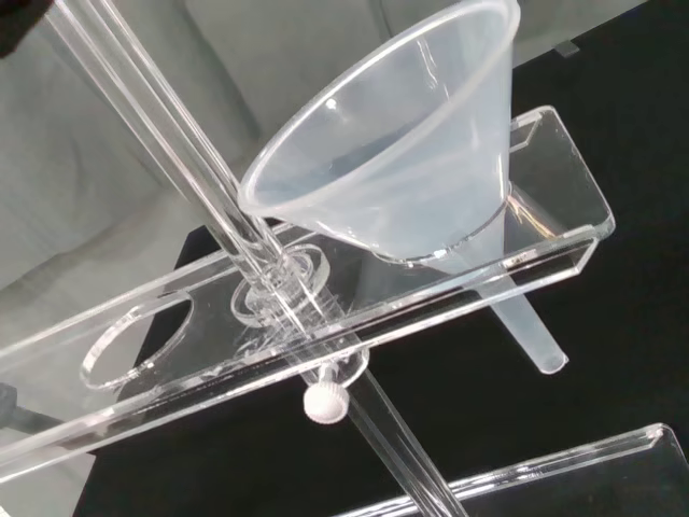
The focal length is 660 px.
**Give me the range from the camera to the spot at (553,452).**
34 centimetres

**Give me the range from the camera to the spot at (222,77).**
100 centimetres

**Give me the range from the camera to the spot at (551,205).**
17 centimetres

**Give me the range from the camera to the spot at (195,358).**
20 centimetres

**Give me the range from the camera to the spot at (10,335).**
129 centimetres

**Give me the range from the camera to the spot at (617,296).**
40 centimetres

